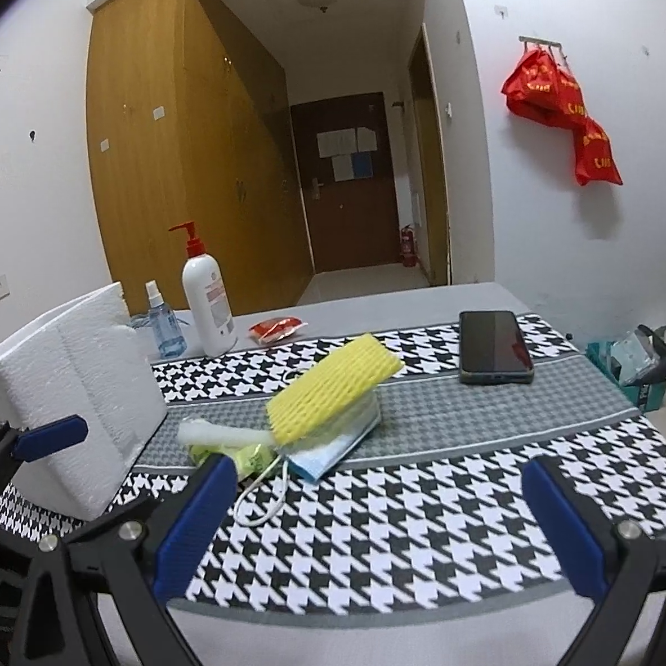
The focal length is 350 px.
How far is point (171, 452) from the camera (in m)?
0.286
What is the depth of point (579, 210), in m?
1.184
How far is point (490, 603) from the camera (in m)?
0.144
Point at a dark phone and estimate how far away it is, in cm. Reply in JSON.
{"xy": [495, 353], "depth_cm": 35.4}
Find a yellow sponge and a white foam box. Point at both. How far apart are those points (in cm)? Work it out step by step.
Yellow sponge: at (357, 366), depth ≈ 27.0 cm
White foam box: at (103, 381), depth ≈ 24.2 cm
Difference in the image plane ≈ 23.6 cm
Depth difference = 27.0 - 24.2 = 2.8 cm
Total distance = √(difference in the image plane² + depth difference²) = √(23.6² + 2.8²) = 23.8 cm
